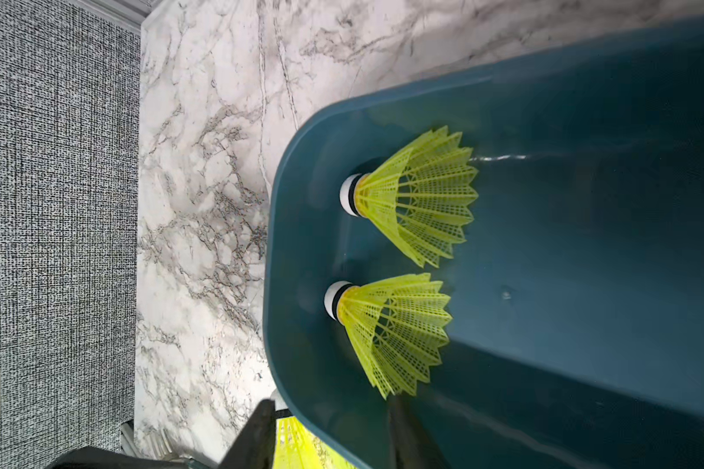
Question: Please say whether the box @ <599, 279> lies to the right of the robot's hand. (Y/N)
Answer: Y

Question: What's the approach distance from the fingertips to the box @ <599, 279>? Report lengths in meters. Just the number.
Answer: 0.051

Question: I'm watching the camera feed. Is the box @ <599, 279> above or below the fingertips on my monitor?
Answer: above

